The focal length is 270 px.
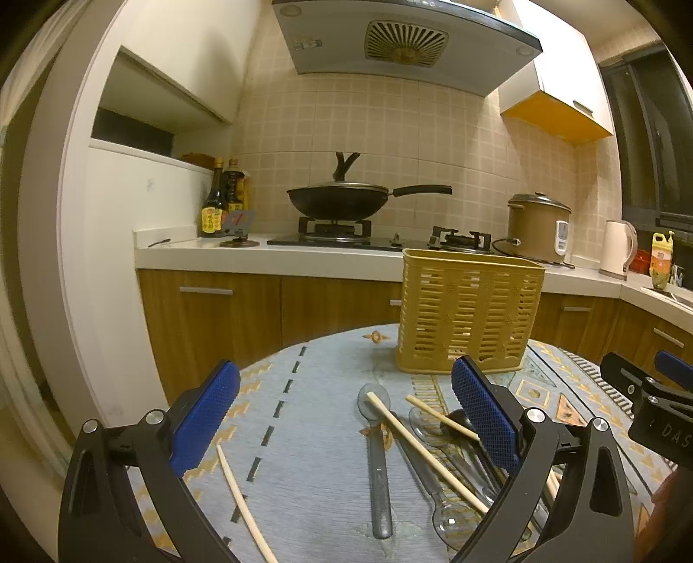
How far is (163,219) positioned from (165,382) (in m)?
0.47

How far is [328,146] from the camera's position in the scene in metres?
0.99

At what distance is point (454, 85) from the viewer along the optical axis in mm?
875

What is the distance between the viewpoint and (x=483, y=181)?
39.72 inches

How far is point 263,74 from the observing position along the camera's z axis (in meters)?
0.89

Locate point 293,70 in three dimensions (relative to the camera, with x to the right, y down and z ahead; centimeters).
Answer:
(-23.7, -97.3, 89.2)

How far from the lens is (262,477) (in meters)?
0.16

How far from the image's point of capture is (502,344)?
289 millimetres

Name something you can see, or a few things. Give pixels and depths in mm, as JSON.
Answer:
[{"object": "wok", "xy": [341, 201], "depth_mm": 684}, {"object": "grey spoon", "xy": [378, 451], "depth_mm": 193}, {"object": "kitchen counter", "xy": [269, 256], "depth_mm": 508}, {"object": "yellow slatted utensil basket", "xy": [469, 320], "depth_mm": 284}, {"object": "lone chopstick", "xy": [240, 499], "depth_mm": 132}]

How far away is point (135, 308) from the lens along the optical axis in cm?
51.6

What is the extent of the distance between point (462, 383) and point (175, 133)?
140.5cm

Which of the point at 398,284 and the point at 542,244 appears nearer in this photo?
the point at 398,284

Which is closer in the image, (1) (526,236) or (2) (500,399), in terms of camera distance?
(2) (500,399)

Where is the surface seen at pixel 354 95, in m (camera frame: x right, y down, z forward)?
(0.034, -0.821, 0.928)

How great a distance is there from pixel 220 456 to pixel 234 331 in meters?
0.42

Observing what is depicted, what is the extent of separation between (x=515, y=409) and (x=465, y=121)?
126.8cm

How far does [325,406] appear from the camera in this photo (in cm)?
25.2

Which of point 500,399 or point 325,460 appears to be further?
point 325,460
